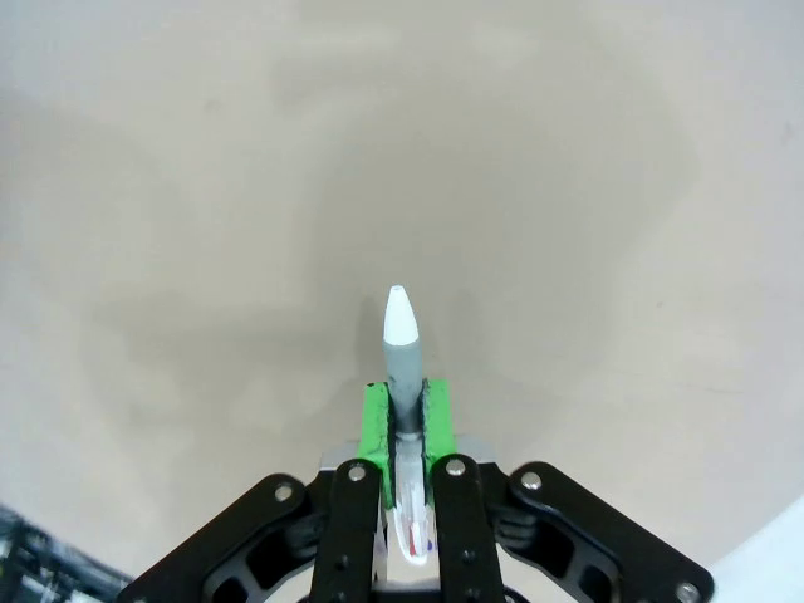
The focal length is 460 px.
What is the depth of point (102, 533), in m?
0.26
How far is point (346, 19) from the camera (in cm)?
10.8
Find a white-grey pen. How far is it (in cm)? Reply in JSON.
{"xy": [400, 329], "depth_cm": 12.6}
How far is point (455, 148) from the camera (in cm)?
12.9
